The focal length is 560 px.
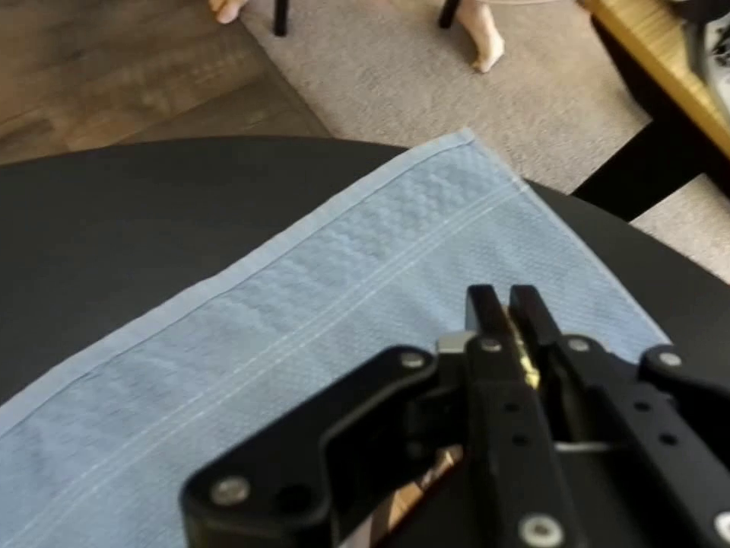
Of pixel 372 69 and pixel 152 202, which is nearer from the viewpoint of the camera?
pixel 152 202

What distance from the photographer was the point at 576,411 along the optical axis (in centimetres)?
11.4

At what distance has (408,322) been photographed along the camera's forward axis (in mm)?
349

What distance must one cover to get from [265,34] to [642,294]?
109.8 centimetres

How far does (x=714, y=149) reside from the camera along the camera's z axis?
526 mm

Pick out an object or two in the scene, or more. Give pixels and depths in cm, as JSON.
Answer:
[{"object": "towel", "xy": [280, 342], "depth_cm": 33.1}]

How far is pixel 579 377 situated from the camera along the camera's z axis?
0.374 feet

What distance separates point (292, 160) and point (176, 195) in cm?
7.6

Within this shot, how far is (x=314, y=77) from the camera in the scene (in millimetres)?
1232

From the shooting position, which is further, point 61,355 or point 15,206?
point 15,206

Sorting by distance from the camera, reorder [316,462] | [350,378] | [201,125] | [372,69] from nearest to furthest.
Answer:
1. [316,462]
2. [350,378]
3. [201,125]
4. [372,69]

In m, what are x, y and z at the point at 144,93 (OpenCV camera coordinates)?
(-0.439, -0.360, 1.152)

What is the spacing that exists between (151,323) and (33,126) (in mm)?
967

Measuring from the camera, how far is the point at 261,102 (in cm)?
119.2

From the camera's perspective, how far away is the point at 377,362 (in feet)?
0.40

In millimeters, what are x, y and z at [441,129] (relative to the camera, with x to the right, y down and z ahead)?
(173, -327, 1250)

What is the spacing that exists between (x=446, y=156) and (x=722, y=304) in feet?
0.75

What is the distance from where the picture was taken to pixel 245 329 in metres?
0.33
